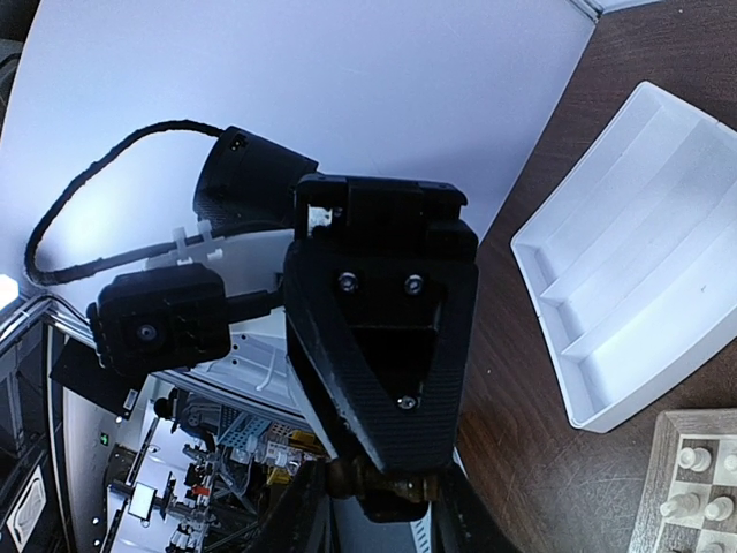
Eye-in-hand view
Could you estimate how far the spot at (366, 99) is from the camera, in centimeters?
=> roughly 58.1 cm
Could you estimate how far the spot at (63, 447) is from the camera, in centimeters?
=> roughly 257.6 cm
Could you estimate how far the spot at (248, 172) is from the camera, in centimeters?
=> roughly 19.3 cm
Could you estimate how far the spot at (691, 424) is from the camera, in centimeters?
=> roughly 19.8 cm
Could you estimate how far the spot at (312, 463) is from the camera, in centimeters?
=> roughly 8.6 cm
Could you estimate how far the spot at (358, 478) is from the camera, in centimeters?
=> roughly 8.4 cm
